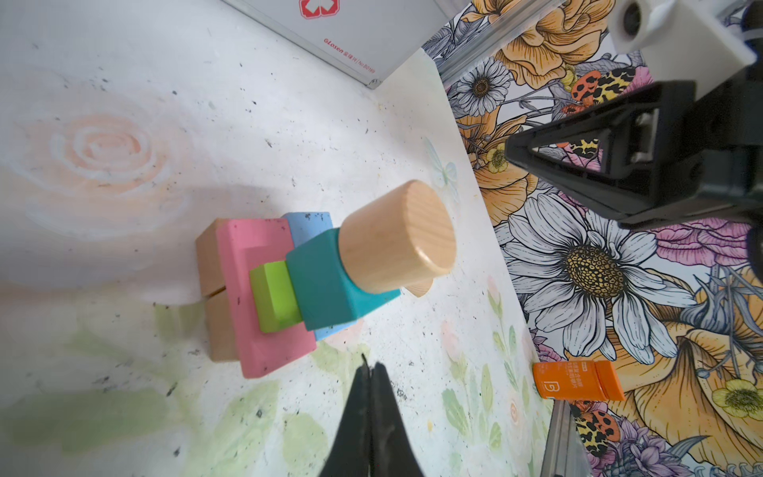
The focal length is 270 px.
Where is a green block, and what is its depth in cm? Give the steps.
Position in the image: (274, 297)
Edges: (264, 264), (283, 329)
Apparent size = sqrt((283 - 264)^2 + (329 - 264)^2) = 68 px
Physical size: about 2.4 cm
Distance = focal length * physical size / apparent size = 270 * 2.4 / 68 = 9.5 cm
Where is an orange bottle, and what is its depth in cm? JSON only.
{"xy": [578, 380], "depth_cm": 41.4}
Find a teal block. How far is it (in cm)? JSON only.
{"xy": [330, 280], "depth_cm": 9.3}
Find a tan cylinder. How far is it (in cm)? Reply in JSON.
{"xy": [396, 237], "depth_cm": 7.5}
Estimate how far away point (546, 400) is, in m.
0.47
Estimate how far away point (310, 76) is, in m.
0.26
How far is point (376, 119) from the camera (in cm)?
32.4
